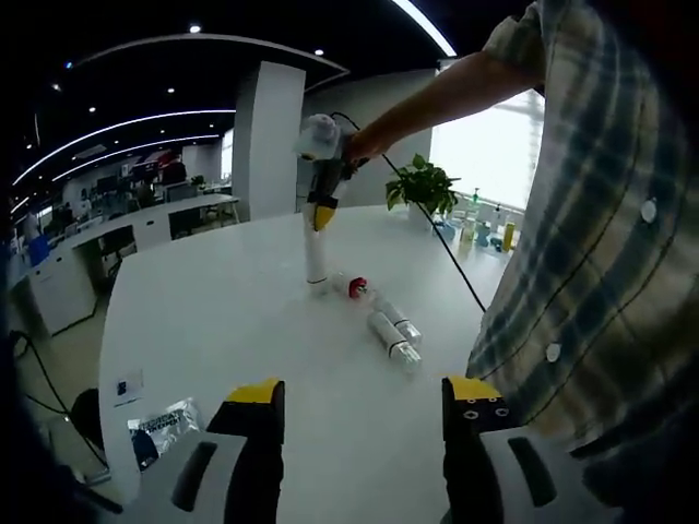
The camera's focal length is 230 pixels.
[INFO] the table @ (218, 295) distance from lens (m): 0.43
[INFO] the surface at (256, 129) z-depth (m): 2.07
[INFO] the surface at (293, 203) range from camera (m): 2.91
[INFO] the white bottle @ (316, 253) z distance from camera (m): 0.43
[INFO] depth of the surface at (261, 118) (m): 2.04
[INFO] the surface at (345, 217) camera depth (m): 1.21
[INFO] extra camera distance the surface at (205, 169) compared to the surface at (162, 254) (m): 3.88
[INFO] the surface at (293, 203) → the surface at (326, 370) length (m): 2.97
